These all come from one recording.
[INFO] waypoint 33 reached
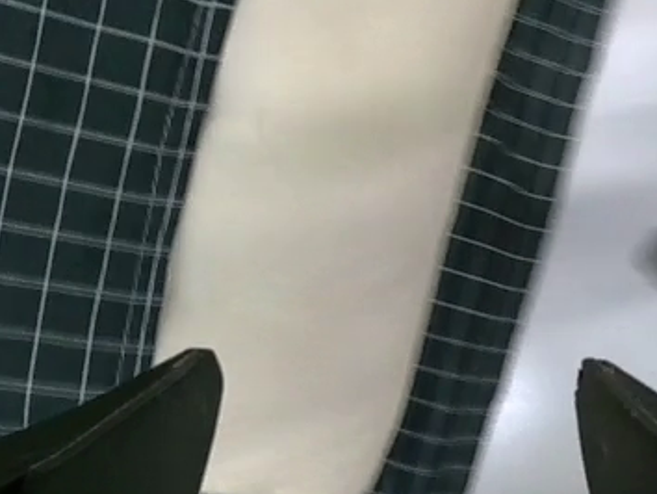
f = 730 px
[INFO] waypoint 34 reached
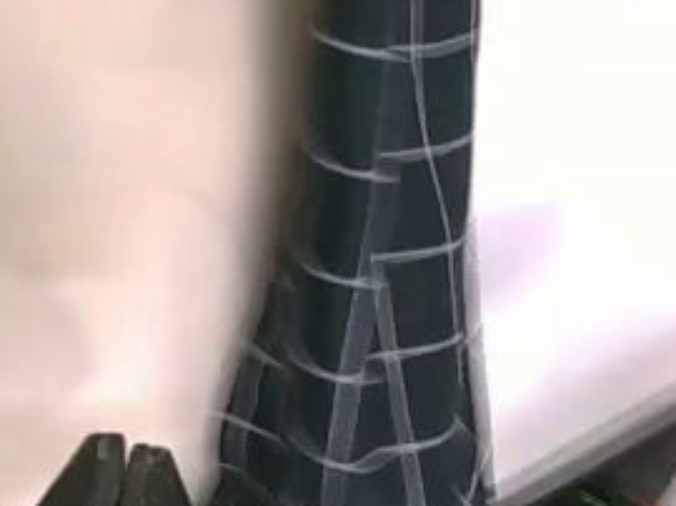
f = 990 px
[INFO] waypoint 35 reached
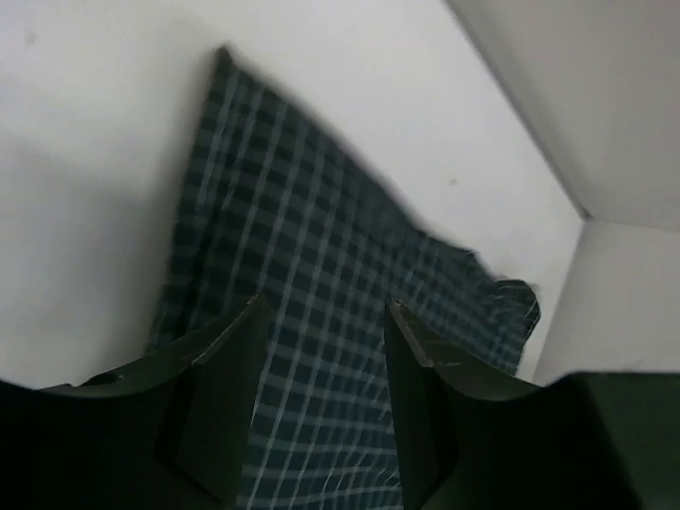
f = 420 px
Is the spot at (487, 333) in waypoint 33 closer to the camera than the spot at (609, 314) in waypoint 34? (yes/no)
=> Yes
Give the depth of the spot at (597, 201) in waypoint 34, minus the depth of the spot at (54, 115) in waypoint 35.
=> 21.8 cm
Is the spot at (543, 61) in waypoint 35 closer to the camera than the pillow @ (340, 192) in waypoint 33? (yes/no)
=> No
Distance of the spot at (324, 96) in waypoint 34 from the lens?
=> 22.2 cm
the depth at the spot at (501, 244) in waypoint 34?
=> 40.9 cm
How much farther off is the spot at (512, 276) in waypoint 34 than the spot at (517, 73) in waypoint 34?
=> 5.9 cm
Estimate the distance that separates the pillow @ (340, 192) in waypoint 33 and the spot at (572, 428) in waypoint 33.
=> 21.9 cm
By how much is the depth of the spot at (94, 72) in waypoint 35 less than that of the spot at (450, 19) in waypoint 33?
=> 5.2 cm
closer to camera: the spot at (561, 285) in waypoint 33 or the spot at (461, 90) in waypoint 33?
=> The spot at (461, 90) in waypoint 33
